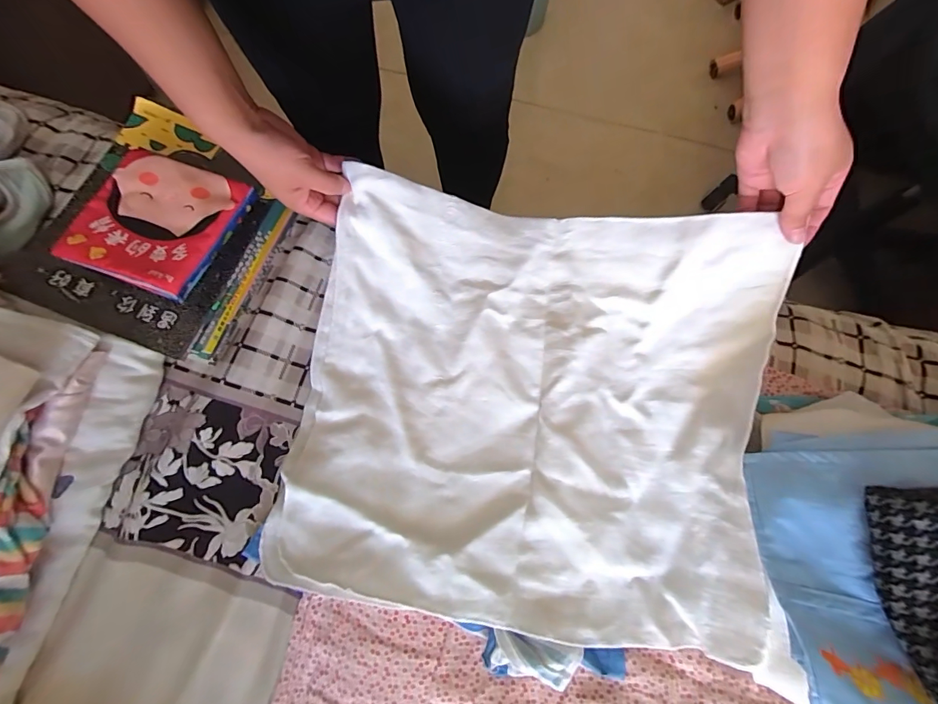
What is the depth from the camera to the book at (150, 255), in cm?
39.9
